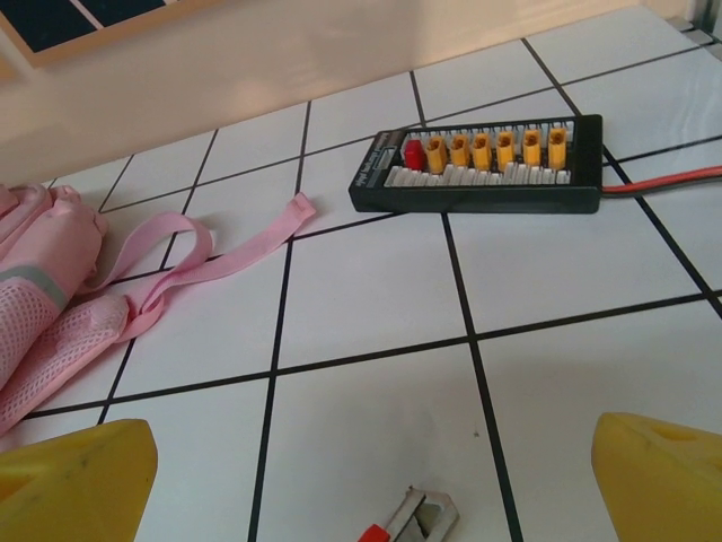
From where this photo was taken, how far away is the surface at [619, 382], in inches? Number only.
6.8
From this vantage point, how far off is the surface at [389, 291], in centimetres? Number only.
23.9
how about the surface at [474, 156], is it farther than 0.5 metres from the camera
no
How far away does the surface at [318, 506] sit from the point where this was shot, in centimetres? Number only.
17.5
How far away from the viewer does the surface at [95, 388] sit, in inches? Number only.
10.0
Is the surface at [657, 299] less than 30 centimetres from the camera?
yes
